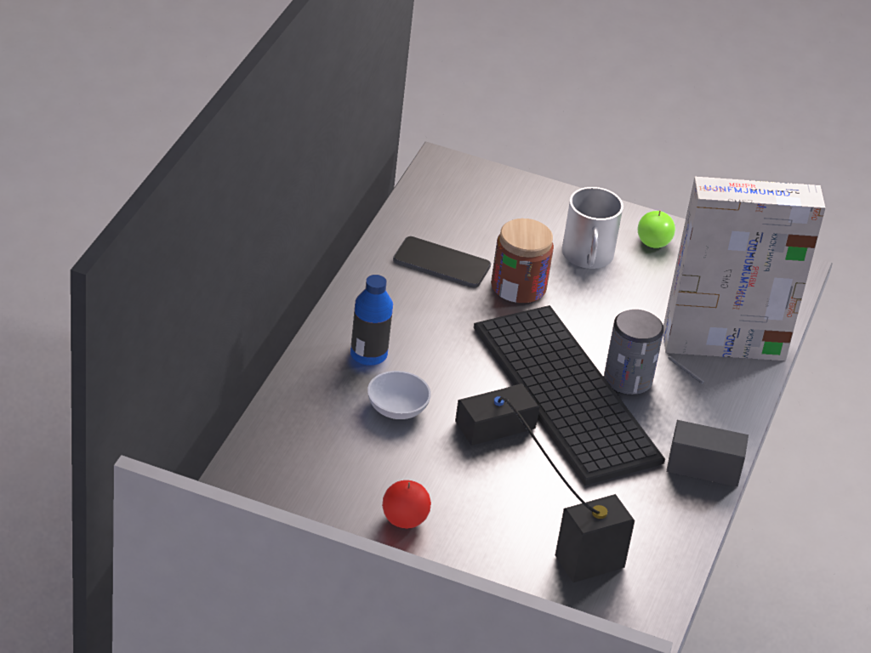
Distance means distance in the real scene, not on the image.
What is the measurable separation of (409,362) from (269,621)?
601 millimetres

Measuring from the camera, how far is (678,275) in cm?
340.7

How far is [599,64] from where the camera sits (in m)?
5.200

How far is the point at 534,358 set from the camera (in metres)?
3.412

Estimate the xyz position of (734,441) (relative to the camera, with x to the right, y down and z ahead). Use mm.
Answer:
(421, 162, 3252)

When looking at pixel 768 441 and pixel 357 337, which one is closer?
pixel 357 337

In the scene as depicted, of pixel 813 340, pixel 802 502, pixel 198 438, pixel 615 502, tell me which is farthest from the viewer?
pixel 813 340

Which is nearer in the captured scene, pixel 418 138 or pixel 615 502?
pixel 615 502

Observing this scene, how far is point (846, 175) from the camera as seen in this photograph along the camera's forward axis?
4.964 m

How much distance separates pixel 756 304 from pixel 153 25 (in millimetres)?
2148

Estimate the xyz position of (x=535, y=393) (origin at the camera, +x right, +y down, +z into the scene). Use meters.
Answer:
(0.145, 0.097, 3.352)

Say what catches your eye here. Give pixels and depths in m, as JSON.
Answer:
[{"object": "block", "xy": [707, 453], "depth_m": 3.239}, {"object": "bottle", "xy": [372, 322], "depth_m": 3.336}]

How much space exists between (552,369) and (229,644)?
2.287 feet

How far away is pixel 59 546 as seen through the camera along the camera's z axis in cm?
391.7

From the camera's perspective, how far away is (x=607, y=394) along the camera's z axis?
11.040 ft

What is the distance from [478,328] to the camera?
345.8 cm

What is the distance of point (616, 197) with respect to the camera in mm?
3602

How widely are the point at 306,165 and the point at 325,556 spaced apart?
77.7cm
